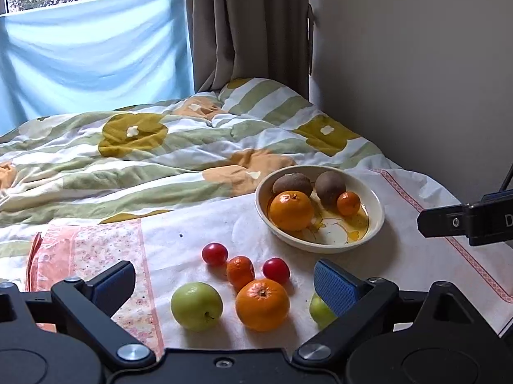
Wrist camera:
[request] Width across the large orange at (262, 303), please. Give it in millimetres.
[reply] Approximately 57 mm.
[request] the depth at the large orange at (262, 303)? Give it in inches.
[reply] Approximately 12 in.
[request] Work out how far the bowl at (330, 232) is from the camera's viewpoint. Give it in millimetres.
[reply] Approximately 429 mm.
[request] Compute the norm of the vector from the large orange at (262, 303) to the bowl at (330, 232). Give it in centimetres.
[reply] Approximately 18 cm.
